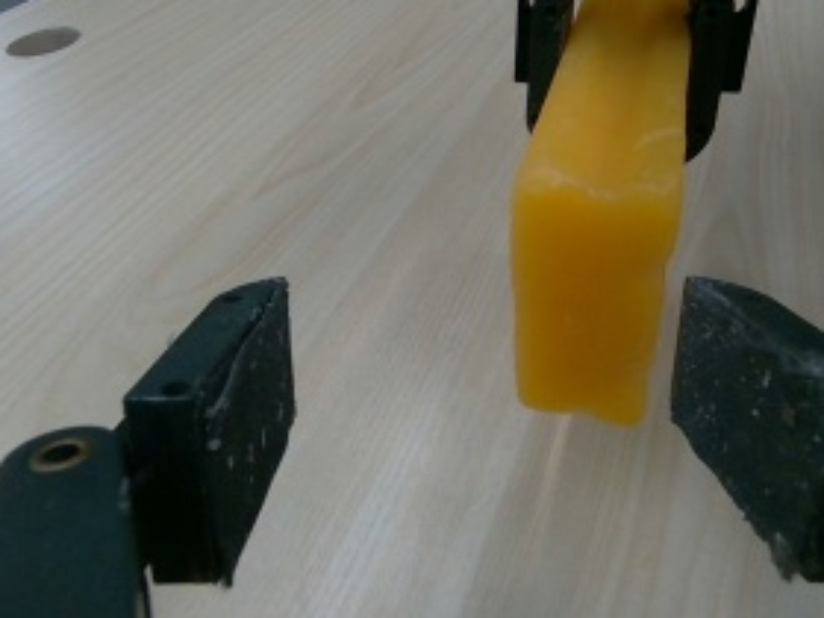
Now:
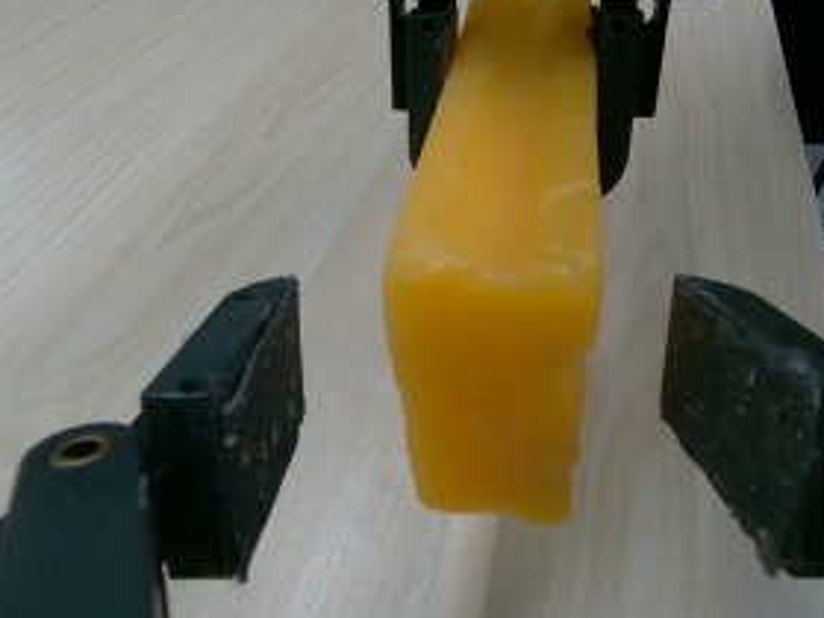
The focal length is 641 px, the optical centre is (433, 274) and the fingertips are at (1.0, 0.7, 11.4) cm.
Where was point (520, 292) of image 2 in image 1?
[618, 205]
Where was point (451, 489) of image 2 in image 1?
[547, 387]
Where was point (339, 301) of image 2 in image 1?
[418, 253]
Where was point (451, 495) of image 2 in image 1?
[546, 393]
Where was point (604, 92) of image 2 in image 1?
[696, 68]
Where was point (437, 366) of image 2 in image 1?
[545, 268]
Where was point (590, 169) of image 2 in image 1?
[679, 122]
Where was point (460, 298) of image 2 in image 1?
[570, 208]
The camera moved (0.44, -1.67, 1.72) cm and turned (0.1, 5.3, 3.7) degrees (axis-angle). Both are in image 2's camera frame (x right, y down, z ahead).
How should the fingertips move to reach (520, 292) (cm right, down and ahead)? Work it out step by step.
Match in image 1: (618, 205)
Lens distortion: small
Corrected for the turn = (618, 205) rotated by (-0.1, -5.3, -3.7) degrees = (551, 198)
Shift in y = 198 − 292 = -94 px
Pixels from centre = 198 − 274 = -76 px
Depth = (focal length × move down − pixels from centre × move ahead) / shift = (641 × (-1.67) − (-76) × 1.72) / (-94) = (-1070.47 − (-130.72)) / (-94) = -939.75 / (-94) = 10.0 cm
Right of the camera = (x − centre x) × depth / focal length = (520 − 433) × 10.0 / 641 = 1.4 cm
Down from the camera = (y − centre y) × depth / focal length = (292 − 274) × 10.0 / 641 = 0.3 cm
From the fingertips = (right, down, depth) − fingertips = (1.4, 0.3, 10.0) − (1.0, 0.7, 11.4) = (0.4, -0.4, -1.4) cm
If I closed now, would that point be between the fingertips? yes
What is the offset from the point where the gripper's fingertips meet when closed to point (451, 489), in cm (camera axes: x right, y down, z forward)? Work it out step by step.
Match in image 1: (547, 387)
Lens distortion: small
Corrected for the turn = (547, 387) rotated by (-0.1, -5.3, -3.7) degrees = (494, 381)
Shift in y = 381 − 489 = -108 px
Pixels from centre = 381 − 274 = 107 px
Depth = (focal length × move down − pixels from centre × move ahead) / shift = (641 × (-1.67) − 107 × 1.72) / (-108) = (-1070.47 − 184.04) / (-108) = -1254.51 / (-108) = 11.6 cm
Right of the camera = (x − centre x) × depth / focal length = (451 − 433) × 11.6 / 641 = 0.3 cm
Down from the camera = (y − centre y) × depth / focal length = (489 − 274) × 11.6 / 641 = 3.9 cm
From the fingertips = (right, down, depth) − fingertips = (0.3, 3.9, 11.6) − (1.0, 0.7, 11.4) = (-0.7, 3.2, 0.2) cm
If I closed now, would that point be between the fingertips? no
